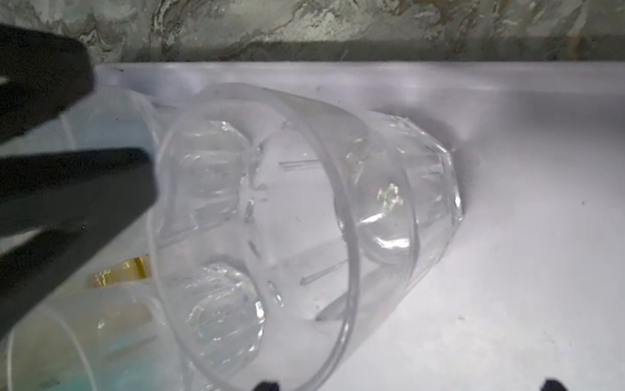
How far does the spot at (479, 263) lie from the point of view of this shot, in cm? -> Maybe 17.3 centimeters.
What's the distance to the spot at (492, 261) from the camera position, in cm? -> 16.9 centimeters, roughly.
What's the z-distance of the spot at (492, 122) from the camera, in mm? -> I'd estimate 158 millimeters.
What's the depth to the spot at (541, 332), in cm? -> That's 15.9 centimeters.
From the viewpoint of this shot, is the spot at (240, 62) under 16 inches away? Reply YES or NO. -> YES
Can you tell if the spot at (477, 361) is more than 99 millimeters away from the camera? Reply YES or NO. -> YES
